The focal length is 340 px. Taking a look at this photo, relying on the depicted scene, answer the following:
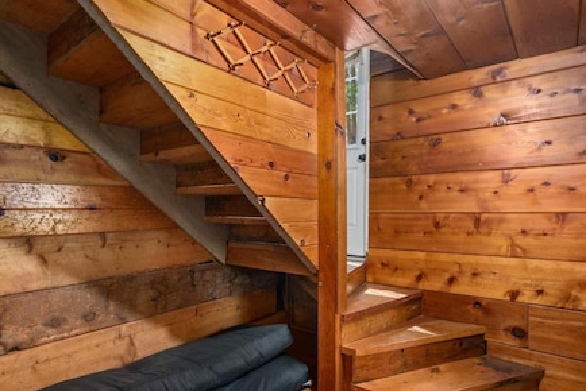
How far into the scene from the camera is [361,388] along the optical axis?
1.67m

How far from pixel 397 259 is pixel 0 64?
226cm

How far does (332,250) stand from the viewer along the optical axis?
1705 millimetres

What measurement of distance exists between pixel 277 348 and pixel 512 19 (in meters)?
2.04

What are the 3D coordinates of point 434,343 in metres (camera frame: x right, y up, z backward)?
(0.79, -0.83, -1.84)

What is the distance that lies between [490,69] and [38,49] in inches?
88.9

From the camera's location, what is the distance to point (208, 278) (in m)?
2.19

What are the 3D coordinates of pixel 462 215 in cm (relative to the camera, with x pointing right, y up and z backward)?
(104, -13, -207)

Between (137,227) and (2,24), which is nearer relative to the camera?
(2,24)

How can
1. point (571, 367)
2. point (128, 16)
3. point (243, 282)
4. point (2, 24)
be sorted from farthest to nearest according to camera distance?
1. point (243, 282)
2. point (571, 367)
3. point (2, 24)
4. point (128, 16)

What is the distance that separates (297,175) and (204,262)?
3.16 ft

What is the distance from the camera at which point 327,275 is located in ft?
5.69

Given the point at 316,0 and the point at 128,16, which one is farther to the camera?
the point at 316,0

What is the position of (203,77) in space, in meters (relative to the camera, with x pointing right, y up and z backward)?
(-0.31, 0.40, -1.18)

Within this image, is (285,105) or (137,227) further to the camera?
(137,227)

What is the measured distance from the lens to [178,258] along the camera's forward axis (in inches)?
80.0

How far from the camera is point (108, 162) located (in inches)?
64.4

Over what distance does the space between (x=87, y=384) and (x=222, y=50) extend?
4.96 feet

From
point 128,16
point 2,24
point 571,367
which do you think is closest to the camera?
point 128,16

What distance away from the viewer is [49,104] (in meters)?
1.44

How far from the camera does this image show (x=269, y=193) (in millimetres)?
1439

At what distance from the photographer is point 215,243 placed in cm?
211

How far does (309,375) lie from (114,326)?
115cm
